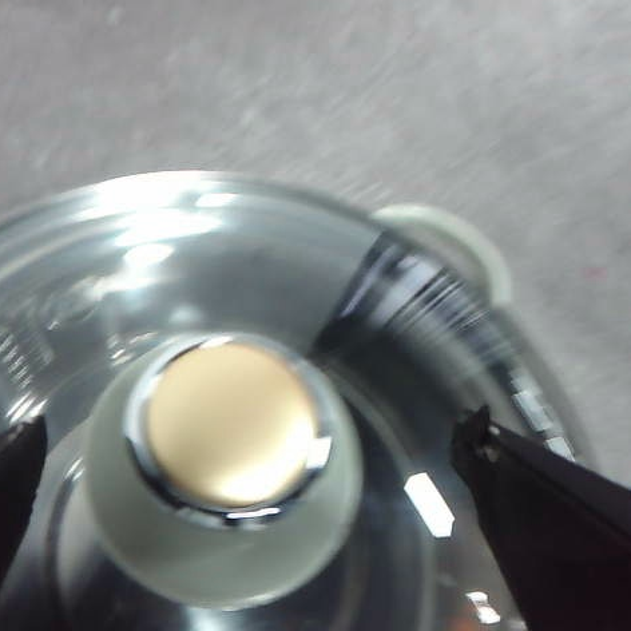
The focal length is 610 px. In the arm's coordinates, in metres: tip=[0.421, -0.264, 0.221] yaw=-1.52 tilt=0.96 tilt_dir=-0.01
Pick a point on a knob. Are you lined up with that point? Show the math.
Knob: at (230, 526)
Where the gripper would land if lowered vertically: (250, 445)
Offset right in the picture ≈ -0.004 m
Offset up in the picture ≈ -0.016 m
Picture right, in the arm's axes = (cos(yaw), sin(yaw)) = (cos(-1.52), sin(-1.52)) = (0.051, -0.999)
Picture up, in the arm's axes = (-sin(yaw), cos(yaw)) = (0.999, 0.051)
Move = offset right × picture right + offset up × picture up = -0.004 × (0.051, -0.999) + (-0.016) × (0.999, 0.051) = (-0.016, 0.003) m
Goal = tip + move = (0.421, -0.264) + (-0.016, 0.003) = (0.405, -0.261) m
Distance to move = √((-0.016)² + 0.003²) = 0.016 m
Lined up (within 0.02 m)? 0.016 < 0.02, so yes
